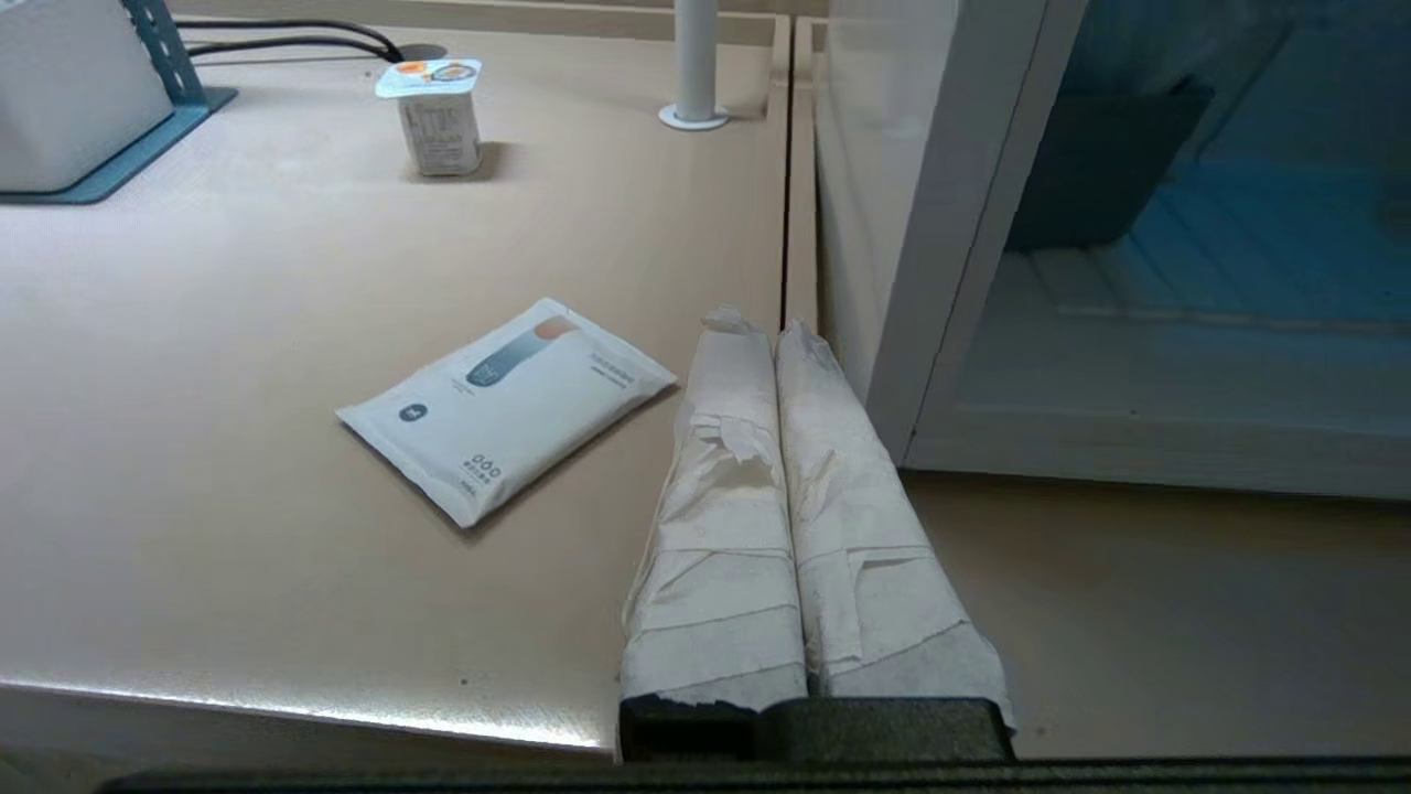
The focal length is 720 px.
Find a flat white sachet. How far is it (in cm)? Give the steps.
Location: (508, 403)
Edge pixels: (400, 472), (602, 329)
Size in the image = sqrt((602 - 400)**2 + (472 - 329)**2) = 247 px
True size ~ 12.1 cm
Depth = focal length * true size / size in the image = 720 * 12.1 / 247 = 35.3 cm
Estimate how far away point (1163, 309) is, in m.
0.311
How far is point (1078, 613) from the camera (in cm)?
26.6
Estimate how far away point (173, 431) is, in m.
0.319
